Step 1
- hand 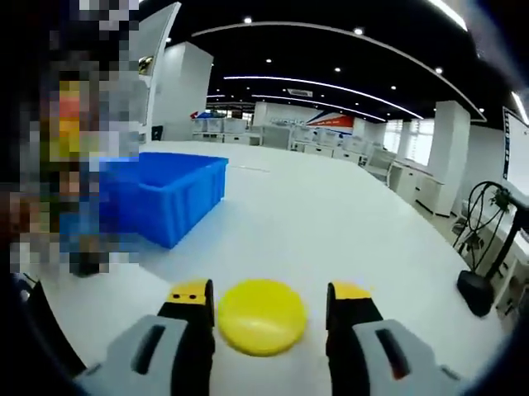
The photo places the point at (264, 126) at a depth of two hundred twenty-eight centimetres.
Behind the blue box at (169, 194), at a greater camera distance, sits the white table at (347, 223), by fourteen centimetres.
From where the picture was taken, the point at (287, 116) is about five hundred forty centimetres away.
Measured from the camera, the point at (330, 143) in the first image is two hundred twenty-eight centimetres away.
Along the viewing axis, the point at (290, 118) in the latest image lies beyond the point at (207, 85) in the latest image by two hundred forty-five centimetres.
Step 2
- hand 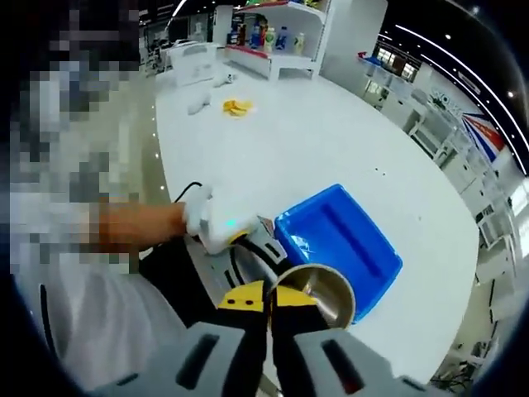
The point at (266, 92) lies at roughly seventy-three centimetres from the camera.
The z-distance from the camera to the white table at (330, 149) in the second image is fifty-three centimetres.
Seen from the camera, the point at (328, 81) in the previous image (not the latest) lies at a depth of three hundred ninety-nine centimetres.
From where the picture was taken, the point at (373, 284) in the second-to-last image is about fifteen centimetres away.
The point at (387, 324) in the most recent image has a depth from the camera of twenty-five centimetres.
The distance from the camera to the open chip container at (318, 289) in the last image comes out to thirteen centimetres.
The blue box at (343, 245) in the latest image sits thirty-four centimetres from the camera.
